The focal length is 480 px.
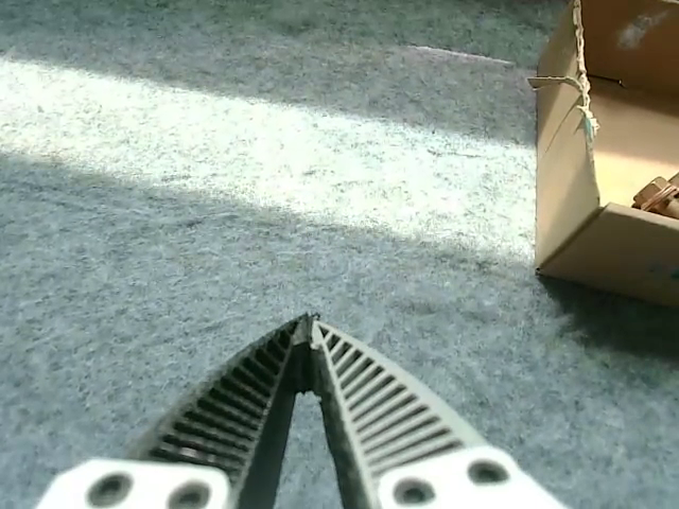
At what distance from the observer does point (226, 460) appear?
0.078 metres

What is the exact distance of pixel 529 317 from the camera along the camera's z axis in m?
0.204

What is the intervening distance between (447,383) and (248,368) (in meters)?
0.105

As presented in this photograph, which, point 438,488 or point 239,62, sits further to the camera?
point 239,62

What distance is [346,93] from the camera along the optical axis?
26.1 cm

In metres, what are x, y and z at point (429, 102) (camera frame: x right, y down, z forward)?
(0.050, -0.084, 0.266)

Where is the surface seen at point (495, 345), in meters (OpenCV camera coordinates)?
(0.064, 0.037, 0.196)

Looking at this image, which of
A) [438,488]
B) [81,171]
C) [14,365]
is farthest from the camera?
[81,171]

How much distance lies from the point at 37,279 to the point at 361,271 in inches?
5.08

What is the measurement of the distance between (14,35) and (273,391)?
10.63 inches

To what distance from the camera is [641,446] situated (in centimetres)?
18.2

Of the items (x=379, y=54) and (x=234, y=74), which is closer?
(x=234, y=74)

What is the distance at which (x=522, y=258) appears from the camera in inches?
8.62

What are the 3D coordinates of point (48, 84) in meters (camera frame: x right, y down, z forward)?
(-0.146, -0.086, 0.241)

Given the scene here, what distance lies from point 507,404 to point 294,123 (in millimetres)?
165

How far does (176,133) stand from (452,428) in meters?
0.201

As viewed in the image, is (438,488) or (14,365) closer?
(438,488)

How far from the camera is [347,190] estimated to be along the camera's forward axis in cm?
22.8

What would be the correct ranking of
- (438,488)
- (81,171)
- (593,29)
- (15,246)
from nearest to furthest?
1. (438,488)
2. (15,246)
3. (81,171)
4. (593,29)

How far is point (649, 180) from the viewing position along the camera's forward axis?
25.1 cm

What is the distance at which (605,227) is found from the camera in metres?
0.178

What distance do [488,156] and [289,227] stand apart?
114mm

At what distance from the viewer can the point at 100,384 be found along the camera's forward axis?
0.171 metres
